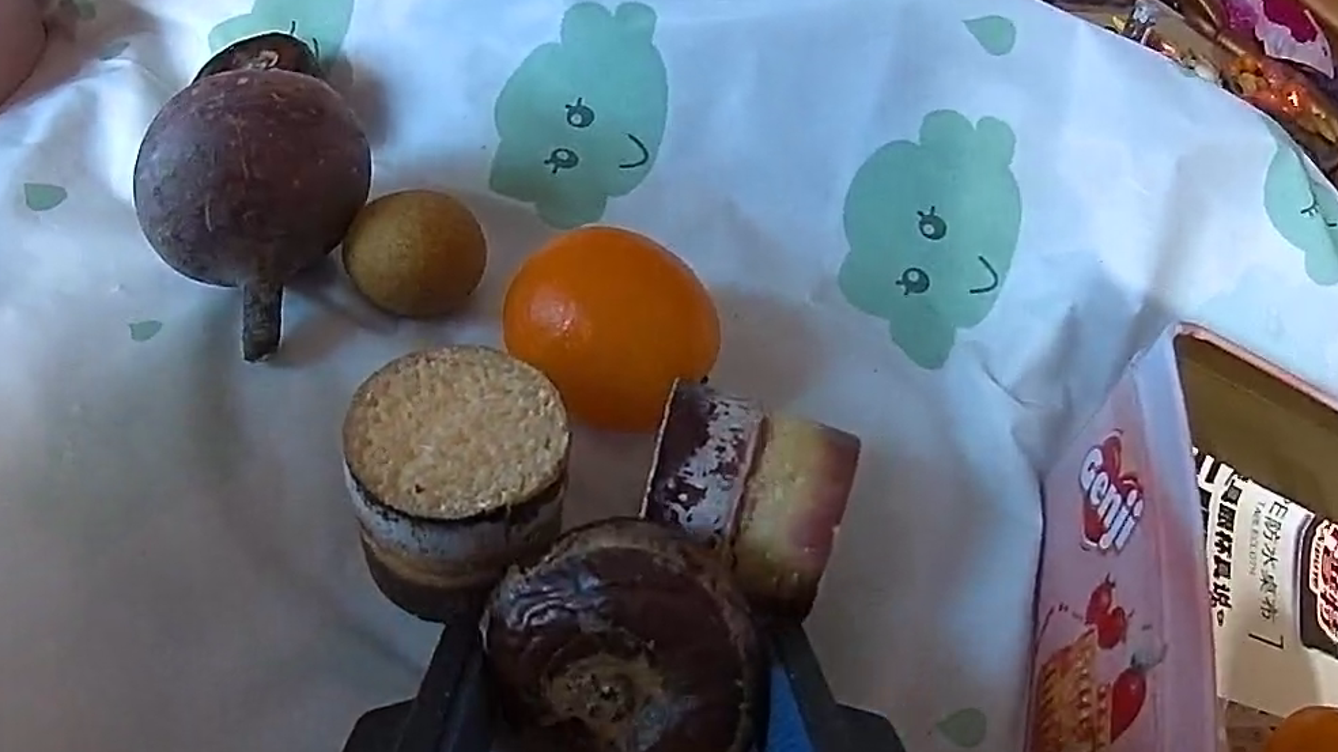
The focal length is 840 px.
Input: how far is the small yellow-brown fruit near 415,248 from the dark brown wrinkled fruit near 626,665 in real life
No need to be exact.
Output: 10 cm
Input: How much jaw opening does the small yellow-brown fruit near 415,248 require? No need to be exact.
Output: 3 cm
